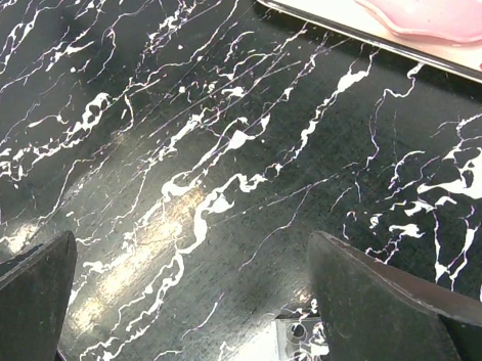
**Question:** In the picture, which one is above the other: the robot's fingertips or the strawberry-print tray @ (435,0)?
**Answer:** In the picture, the strawberry-print tray @ (435,0) is above the robot's fingertips.

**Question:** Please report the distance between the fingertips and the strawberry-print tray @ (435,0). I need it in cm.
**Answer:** Something like 32.1 cm.

